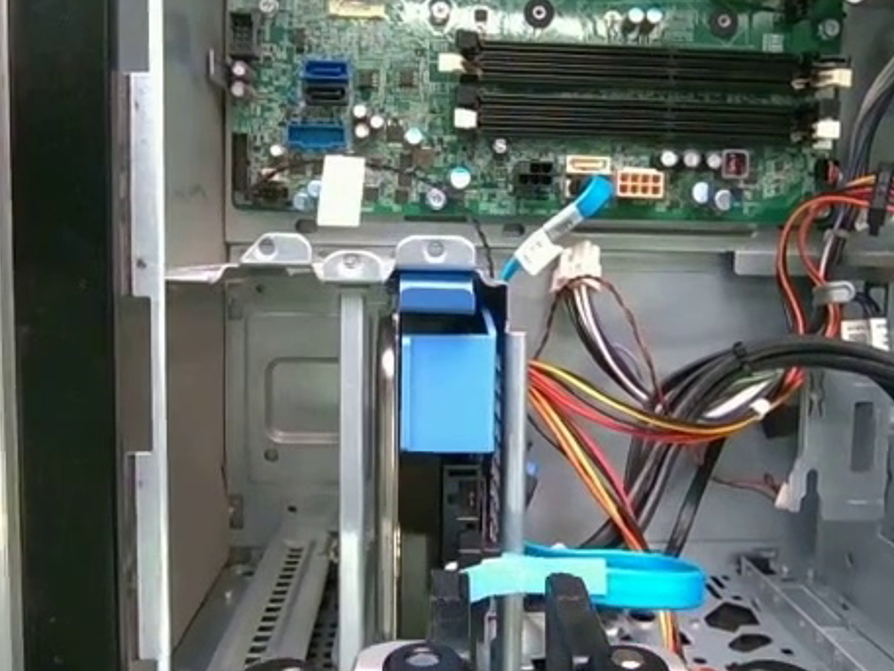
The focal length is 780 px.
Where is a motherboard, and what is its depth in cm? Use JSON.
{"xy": [475, 8], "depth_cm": 30.6}
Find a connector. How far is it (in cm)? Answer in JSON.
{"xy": [636, 181], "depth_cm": 30.5}
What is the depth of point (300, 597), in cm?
26.5
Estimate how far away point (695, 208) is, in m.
0.318
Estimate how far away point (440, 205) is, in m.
0.307
